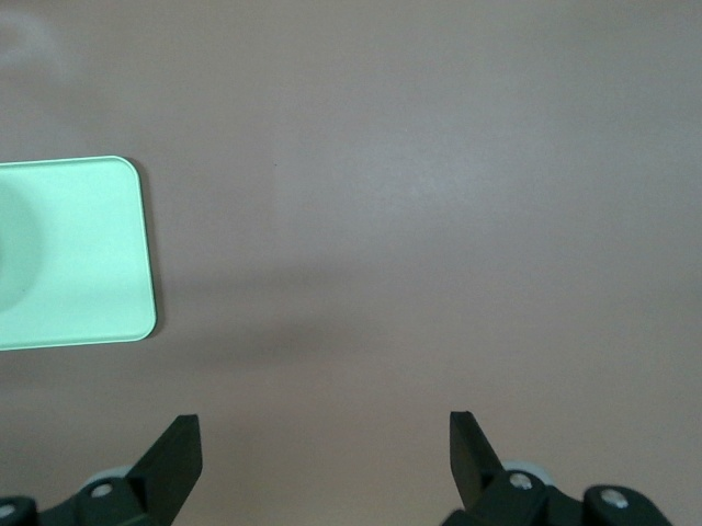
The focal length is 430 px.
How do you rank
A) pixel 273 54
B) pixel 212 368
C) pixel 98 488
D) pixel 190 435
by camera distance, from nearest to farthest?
pixel 98 488, pixel 190 435, pixel 273 54, pixel 212 368

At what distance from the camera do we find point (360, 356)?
0.63 meters

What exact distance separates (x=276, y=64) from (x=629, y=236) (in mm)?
558

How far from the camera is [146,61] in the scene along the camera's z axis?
22.86 inches

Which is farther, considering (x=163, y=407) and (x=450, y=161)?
(x=163, y=407)

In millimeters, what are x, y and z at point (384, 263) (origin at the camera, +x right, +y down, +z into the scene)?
(44, -2, 615)

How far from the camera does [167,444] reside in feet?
0.41

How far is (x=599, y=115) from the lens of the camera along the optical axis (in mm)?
590

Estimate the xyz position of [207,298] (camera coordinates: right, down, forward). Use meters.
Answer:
(-0.213, 0.050, 0.620)

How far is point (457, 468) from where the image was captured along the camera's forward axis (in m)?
0.14

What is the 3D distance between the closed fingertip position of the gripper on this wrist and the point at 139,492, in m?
0.07

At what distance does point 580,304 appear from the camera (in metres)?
0.62

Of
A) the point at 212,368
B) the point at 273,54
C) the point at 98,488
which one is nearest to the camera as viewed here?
the point at 98,488

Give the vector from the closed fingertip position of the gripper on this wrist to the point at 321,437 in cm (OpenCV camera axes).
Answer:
(-3.8, 20.5, 48.2)

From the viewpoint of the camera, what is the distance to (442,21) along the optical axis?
0.57m

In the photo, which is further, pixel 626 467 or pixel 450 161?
pixel 626 467

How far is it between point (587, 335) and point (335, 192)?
430 millimetres

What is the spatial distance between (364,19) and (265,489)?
706mm

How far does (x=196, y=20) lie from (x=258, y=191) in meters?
0.24

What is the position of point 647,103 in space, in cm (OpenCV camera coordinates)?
(41.2, -22.6, 58.8)

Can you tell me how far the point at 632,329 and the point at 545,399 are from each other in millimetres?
165

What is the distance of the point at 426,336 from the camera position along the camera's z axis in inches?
24.71

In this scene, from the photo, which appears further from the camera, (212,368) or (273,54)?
(212,368)

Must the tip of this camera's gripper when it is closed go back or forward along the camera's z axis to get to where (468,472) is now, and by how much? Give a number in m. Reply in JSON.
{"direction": "back", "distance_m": 0.041}

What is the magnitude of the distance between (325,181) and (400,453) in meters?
0.43

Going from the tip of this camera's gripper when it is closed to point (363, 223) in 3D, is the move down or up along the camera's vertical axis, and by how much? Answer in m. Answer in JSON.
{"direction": "up", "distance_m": 0.119}

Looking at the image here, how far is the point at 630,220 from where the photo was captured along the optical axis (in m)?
0.61
